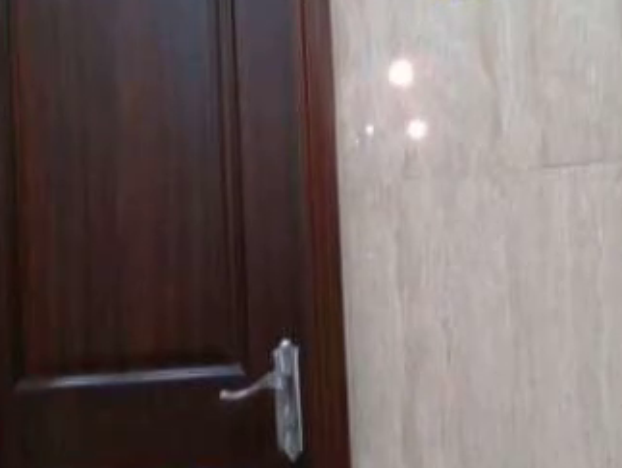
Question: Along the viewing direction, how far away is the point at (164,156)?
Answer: Looks like 112.8 centimetres.

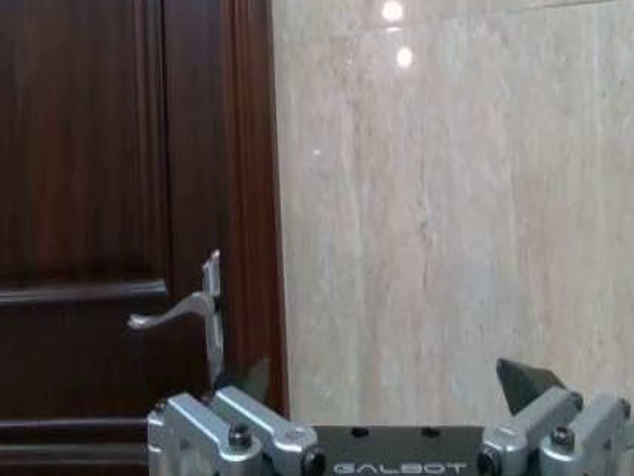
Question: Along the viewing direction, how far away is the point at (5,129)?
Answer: Looks like 72.5 centimetres.

